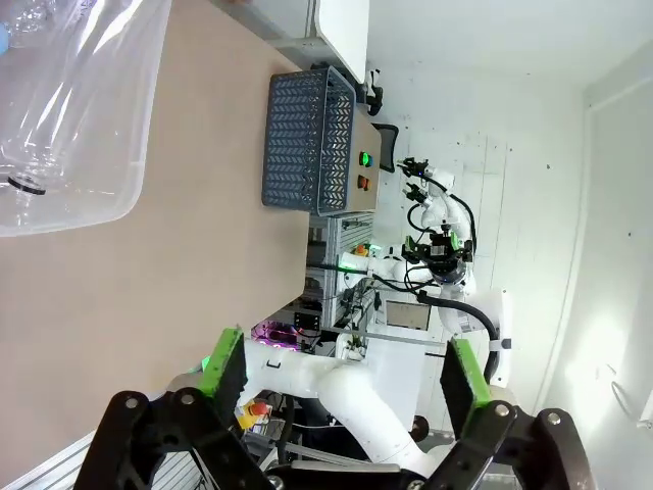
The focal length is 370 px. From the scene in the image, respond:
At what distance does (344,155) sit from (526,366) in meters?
3.38

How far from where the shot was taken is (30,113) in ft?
0.85

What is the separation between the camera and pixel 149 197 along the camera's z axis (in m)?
0.45

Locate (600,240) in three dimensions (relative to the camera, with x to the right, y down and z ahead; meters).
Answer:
(2.387, -0.087, 2.600)

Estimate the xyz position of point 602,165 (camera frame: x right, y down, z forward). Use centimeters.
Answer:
(245.0, -74.9, 257.4)

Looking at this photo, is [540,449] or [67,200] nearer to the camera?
[540,449]

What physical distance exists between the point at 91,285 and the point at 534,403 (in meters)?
4.10

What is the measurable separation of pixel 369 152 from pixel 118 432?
2.45 m

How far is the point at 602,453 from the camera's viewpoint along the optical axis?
1909mm

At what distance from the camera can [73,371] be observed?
34.5cm

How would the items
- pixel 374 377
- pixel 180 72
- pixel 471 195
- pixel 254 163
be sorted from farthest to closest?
1. pixel 471 195
2. pixel 374 377
3. pixel 254 163
4. pixel 180 72

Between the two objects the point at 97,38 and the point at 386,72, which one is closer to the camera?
the point at 97,38

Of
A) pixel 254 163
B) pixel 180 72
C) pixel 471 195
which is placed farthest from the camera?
pixel 471 195

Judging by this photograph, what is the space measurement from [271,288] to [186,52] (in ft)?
1.79

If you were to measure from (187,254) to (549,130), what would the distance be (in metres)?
3.47

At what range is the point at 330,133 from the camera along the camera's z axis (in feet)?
2.90

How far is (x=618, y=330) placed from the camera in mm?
2148

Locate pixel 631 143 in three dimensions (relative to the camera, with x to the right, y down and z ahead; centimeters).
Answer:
(238.8, -83.7, 209.8)

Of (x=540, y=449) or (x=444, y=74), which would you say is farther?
(x=444, y=74)

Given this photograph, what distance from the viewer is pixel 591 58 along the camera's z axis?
6.945ft

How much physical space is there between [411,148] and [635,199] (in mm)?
2042

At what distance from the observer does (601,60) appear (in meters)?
2.07

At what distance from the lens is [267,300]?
0.83 m
